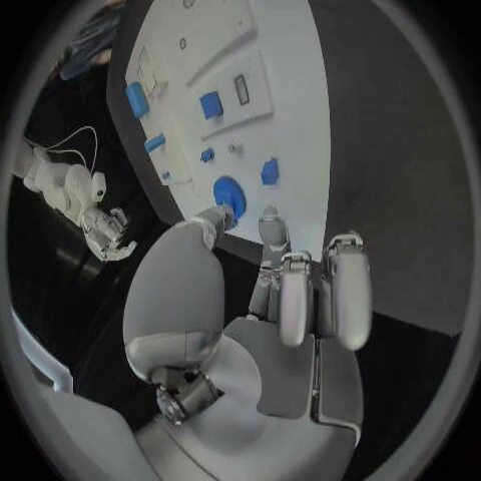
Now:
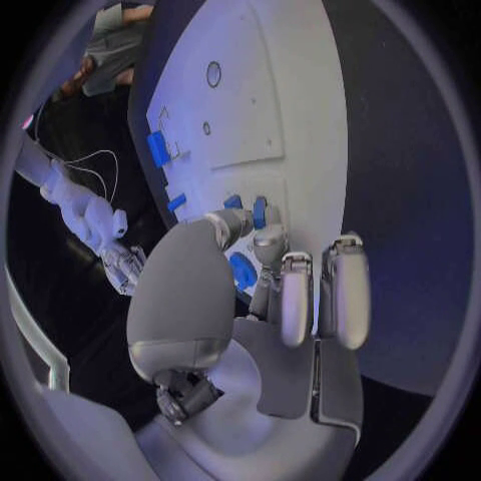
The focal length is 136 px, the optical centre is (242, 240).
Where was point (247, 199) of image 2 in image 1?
[223, 91]
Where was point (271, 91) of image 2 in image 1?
out of view
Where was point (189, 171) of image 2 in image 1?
[166, 103]
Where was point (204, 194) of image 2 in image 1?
[182, 120]
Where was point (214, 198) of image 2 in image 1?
[192, 116]
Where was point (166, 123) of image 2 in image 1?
[144, 66]
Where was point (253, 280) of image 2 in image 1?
[239, 202]
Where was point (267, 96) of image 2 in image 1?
out of view
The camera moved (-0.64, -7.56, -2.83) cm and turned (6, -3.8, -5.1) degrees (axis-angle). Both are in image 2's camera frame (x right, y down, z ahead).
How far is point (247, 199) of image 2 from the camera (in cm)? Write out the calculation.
Match in image 1: (223, 91)
Lens distortion: too large to triangulate
Depth ≈ 14.8 cm
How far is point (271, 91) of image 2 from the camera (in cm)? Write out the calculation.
Match in image 1: out of view, so can't triangulate
Depth ≈ 7.6 cm
